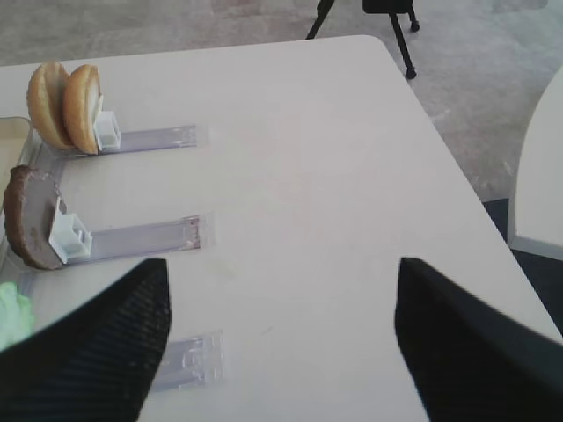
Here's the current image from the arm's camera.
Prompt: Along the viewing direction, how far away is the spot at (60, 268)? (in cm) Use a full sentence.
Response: The image puts the spot at (60, 268) at a depth of 39.1 centimeters.

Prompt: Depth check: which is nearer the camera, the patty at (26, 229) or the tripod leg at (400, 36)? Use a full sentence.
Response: For the patty at (26, 229) versus the tripod leg at (400, 36), closer to the camera is the patty.

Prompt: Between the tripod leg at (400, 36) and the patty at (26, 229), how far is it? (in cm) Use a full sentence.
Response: distance from the patty at (26, 229) to the tripod leg at (400, 36) is roughly 202.6 centimeters

